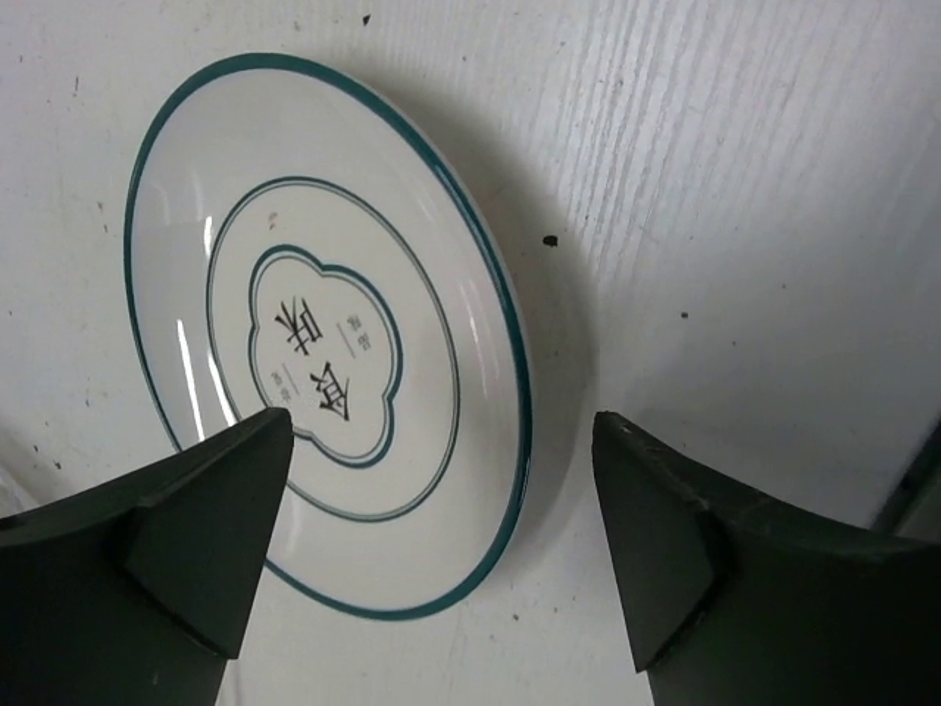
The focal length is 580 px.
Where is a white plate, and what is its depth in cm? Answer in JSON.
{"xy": [315, 272], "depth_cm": 20.9}
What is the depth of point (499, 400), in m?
0.180
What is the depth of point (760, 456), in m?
0.140
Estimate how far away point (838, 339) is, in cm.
12.4
